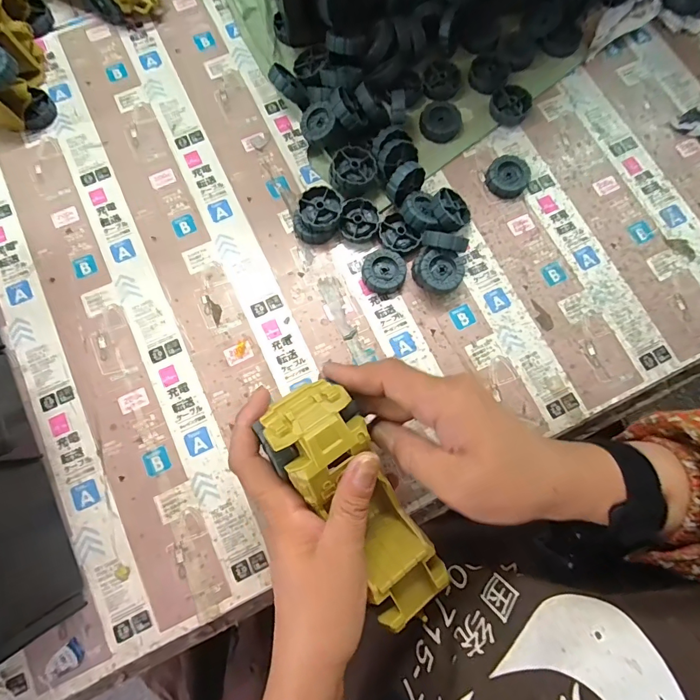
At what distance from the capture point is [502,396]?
0.357 meters

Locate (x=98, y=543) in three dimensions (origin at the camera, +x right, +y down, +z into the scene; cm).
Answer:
(-19.8, 15.3, 32.9)

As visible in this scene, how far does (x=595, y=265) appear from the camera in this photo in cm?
38.2

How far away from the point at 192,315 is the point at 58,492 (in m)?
0.177

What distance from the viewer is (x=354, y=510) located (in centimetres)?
24.3

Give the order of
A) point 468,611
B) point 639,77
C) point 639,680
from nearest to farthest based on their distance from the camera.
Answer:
point 639,680
point 468,611
point 639,77

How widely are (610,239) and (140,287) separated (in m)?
0.432

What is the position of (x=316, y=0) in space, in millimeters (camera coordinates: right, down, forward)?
(-31, -322, 386)

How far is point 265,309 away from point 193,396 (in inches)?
3.82

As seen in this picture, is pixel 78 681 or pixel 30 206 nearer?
pixel 78 681

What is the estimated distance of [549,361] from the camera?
0.364 m

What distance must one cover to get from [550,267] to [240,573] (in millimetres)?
370

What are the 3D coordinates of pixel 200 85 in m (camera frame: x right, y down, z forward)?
(-0.152, -0.269, 0.425)

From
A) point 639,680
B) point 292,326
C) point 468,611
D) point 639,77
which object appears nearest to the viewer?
point 639,680

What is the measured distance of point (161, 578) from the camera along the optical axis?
1.062 feet

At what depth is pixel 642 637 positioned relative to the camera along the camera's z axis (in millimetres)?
201

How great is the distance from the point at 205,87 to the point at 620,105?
41.7cm

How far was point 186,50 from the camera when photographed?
17.16 inches

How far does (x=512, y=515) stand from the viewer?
228 millimetres

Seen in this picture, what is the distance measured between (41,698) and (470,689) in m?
0.309

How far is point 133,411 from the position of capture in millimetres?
352

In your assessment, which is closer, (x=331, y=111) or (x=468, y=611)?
(x=468, y=611)

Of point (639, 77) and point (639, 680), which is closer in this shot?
point (639, 680)
